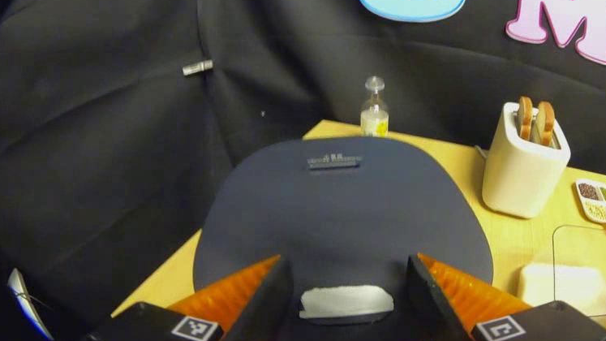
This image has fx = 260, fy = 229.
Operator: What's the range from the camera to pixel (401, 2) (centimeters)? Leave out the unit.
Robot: 47
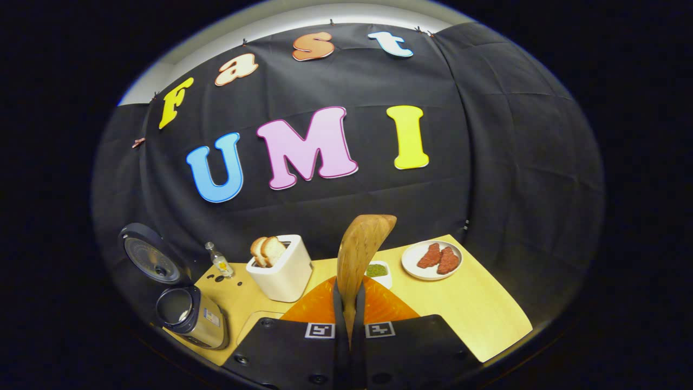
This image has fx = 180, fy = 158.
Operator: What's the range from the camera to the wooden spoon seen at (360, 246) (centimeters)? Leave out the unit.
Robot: 10
